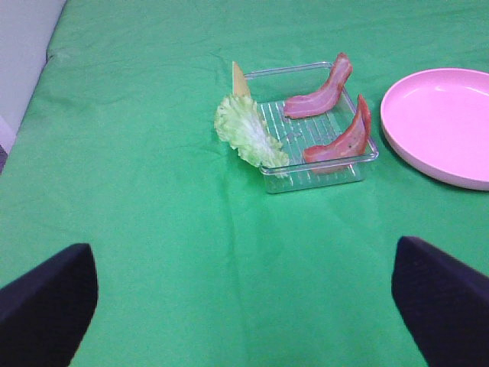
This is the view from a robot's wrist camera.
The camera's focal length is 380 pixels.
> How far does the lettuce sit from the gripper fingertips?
32.6 centimetres.
